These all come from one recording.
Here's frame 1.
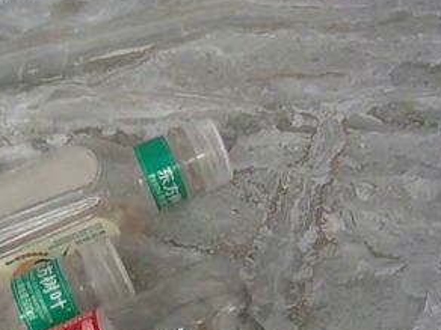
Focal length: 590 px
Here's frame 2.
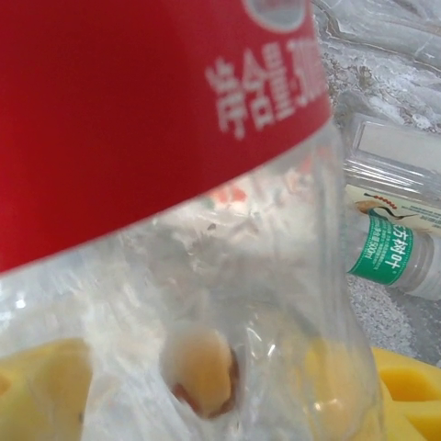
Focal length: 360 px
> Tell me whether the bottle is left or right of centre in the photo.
Right.
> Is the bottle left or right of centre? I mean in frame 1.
Left.
